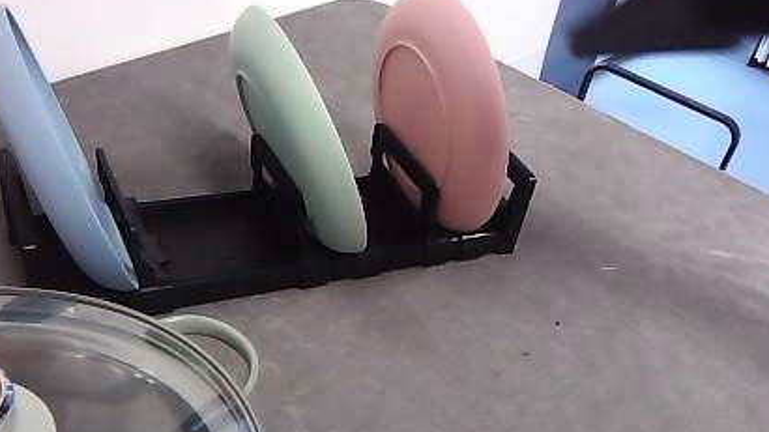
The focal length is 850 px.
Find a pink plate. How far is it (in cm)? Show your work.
Position in the image: (438, 88)
Opposite edges: (389, 10), (502, 194)
Size in pixels = sqrt((502 - 389)^2 + (194 - 10)^2) = 216 px
Real size: about 17.3 cm
Depth = focal length * real size / size in pixels = 850 * 17.3 / 216 = 68.1 cm
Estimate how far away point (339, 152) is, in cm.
61.1
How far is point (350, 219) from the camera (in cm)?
65.0
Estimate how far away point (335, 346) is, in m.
0.636
